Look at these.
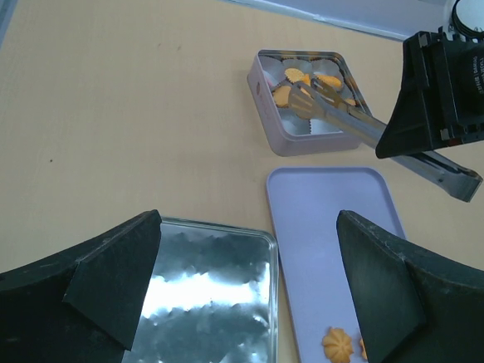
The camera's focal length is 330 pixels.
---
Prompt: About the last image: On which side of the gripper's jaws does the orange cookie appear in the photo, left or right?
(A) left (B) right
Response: (B) right

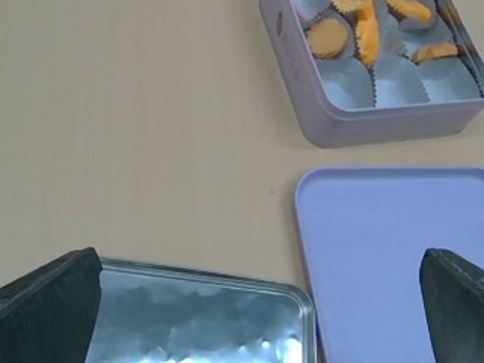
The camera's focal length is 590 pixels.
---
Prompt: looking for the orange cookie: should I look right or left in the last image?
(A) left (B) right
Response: (B) right

